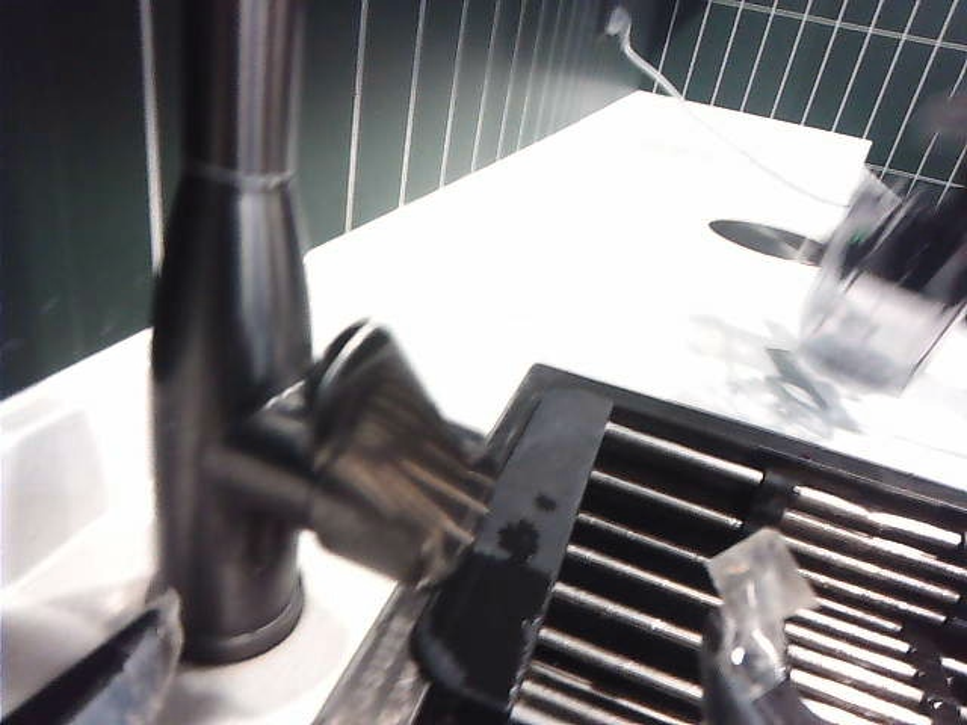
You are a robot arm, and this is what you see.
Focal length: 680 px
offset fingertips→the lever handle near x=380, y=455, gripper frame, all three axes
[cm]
left 1.0 cm, then up 1.4 cm, then forward 2.4 cm
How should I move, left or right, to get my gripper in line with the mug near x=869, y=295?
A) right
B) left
A) right
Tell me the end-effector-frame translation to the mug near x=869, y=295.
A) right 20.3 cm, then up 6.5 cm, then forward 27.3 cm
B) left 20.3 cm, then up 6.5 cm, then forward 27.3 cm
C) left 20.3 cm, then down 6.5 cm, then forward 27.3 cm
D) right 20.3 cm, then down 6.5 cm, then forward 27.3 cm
D) right 20.3 cm, then down 6.5 cm, then forward 27.3 cm
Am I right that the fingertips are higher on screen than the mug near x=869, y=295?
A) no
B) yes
A) no
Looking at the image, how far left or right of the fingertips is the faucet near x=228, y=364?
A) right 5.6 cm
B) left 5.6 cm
B) left 5.6 cm
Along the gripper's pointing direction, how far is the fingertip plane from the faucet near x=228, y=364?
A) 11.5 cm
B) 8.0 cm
B) 8.0 cm
